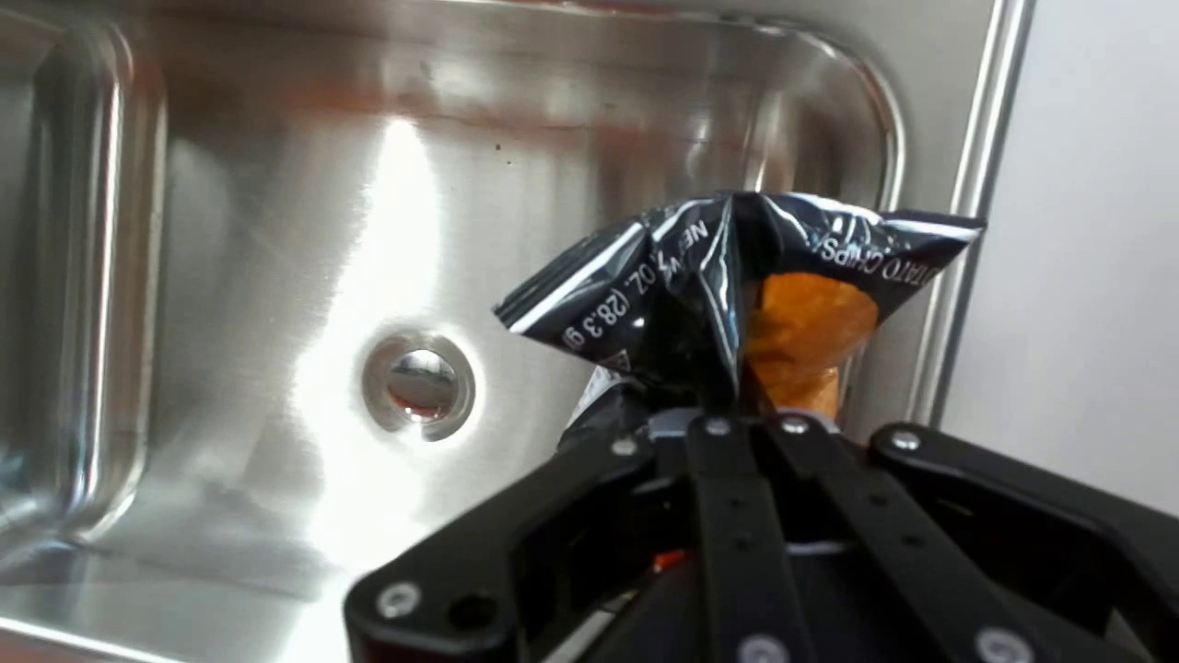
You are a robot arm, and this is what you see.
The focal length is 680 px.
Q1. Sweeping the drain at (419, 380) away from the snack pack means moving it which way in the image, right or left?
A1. Left.

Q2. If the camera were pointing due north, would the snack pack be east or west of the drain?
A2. East.

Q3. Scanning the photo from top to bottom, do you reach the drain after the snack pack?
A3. Yes.

